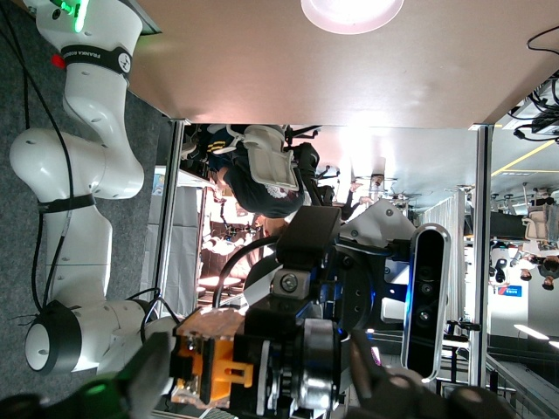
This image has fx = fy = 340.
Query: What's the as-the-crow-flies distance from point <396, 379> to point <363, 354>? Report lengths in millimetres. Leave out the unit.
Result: 20
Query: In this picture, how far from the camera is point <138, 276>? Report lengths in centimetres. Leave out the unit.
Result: 131
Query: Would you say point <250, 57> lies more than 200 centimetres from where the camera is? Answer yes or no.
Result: no
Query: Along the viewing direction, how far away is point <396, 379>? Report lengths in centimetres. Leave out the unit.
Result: 11
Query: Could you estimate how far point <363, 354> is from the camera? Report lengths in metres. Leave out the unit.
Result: 0.13
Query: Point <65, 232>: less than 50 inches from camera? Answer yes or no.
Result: yes
